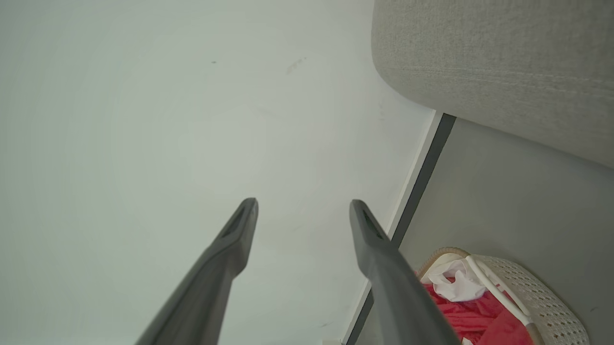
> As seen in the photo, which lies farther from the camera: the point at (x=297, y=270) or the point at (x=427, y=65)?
The point at (x=297, y=270)
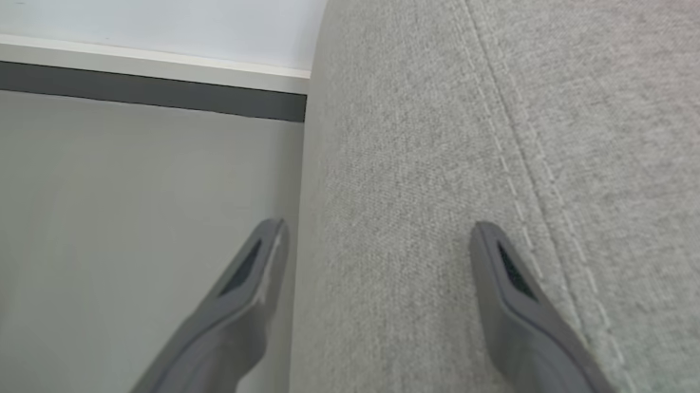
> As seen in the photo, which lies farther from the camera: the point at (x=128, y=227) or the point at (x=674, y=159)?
The point at (x=128, y=227)
